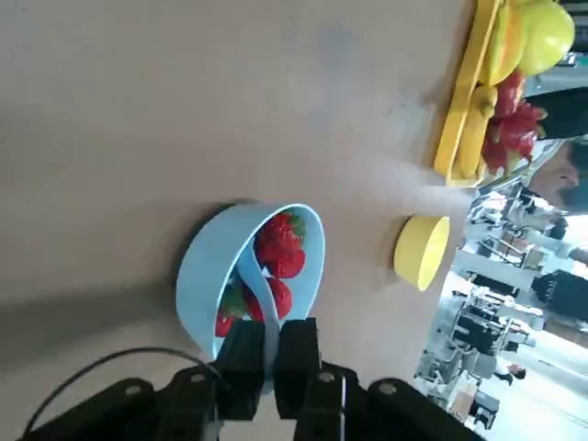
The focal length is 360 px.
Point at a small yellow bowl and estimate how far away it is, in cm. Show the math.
Location: (424, 238)
Edges: (408, 281), (431, 217)
Size in pixels = √((431 − 408)² + (281 − 217)²) = 68 px
True size ≈ 9.9 cm
Distance from the camera = focal length × true size ÷ size in pixels = 360 × 9.9 ÷ 68 = 52.4 cm
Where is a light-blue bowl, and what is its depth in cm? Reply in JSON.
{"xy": [221, 245], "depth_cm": 19.7}
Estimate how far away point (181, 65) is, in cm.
18.7
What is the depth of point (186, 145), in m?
0.20
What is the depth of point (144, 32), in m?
0.17
